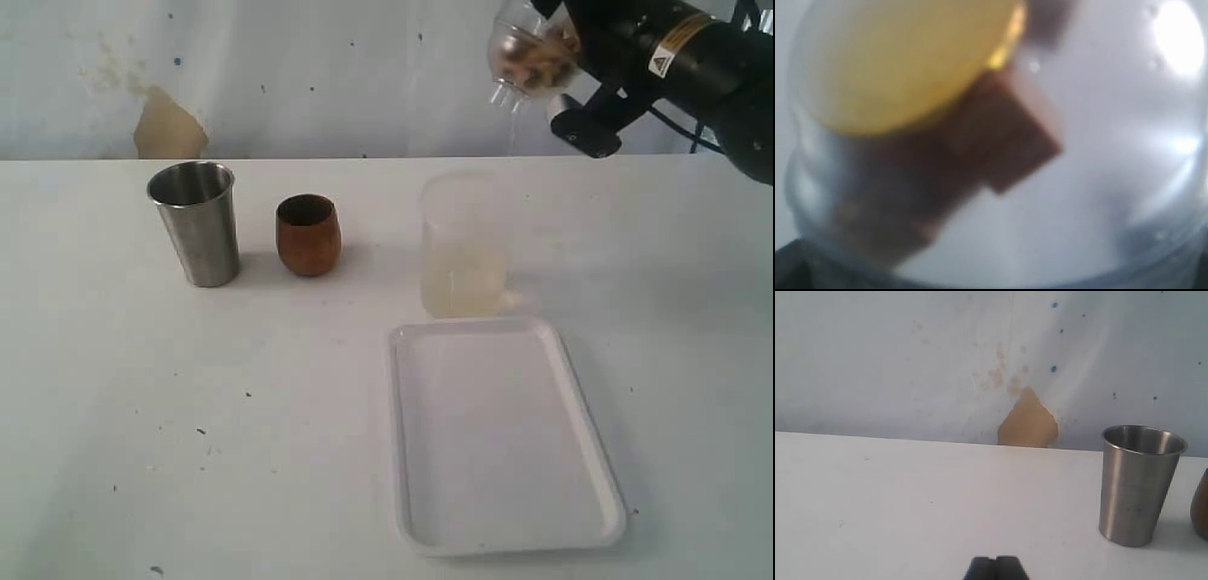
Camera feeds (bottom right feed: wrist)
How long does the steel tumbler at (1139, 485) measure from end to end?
0.144m

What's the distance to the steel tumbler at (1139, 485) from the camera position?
0.437m

